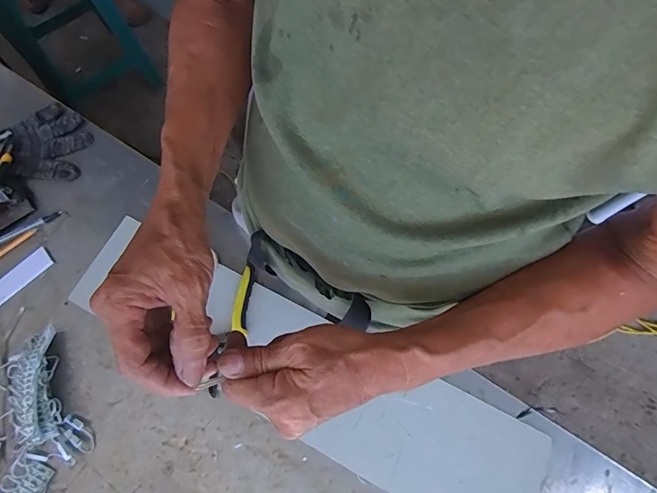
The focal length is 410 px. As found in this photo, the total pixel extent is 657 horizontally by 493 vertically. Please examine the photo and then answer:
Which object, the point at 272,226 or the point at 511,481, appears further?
the point at 511,481

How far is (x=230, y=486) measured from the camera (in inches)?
18.17

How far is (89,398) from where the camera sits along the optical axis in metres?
0.487

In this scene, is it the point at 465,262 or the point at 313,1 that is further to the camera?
the point at 465,262

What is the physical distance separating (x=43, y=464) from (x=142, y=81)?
1387 millimetres

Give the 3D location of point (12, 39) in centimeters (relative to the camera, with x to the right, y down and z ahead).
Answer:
(-101.0, -66.2, 121.7)

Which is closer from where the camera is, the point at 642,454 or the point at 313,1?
the point at 313,1

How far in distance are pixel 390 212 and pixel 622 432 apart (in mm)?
1323

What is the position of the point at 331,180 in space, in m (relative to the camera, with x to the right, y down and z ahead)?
(0.001, -0.048, 0.297)

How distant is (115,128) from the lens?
1.401 meters

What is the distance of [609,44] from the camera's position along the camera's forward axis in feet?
0.564

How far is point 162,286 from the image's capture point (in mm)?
253

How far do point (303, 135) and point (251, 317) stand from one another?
0.288 meters

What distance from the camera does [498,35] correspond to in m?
0.180

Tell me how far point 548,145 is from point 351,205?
123 millimetres

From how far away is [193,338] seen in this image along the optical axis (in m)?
0.251

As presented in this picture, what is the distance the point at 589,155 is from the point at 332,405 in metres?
0.207

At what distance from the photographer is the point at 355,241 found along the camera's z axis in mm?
315

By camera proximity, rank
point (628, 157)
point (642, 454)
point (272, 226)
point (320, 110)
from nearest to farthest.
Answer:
point (628, 157) < point (320, 110) < point (272, 226) < point (642, 454)

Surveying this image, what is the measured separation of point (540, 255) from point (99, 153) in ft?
1.961

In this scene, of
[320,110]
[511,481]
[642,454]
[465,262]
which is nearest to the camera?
[320,110]

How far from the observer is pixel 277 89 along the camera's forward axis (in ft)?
0.984

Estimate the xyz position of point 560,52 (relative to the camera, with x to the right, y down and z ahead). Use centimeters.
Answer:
(9.4, -7.9, 17.8)
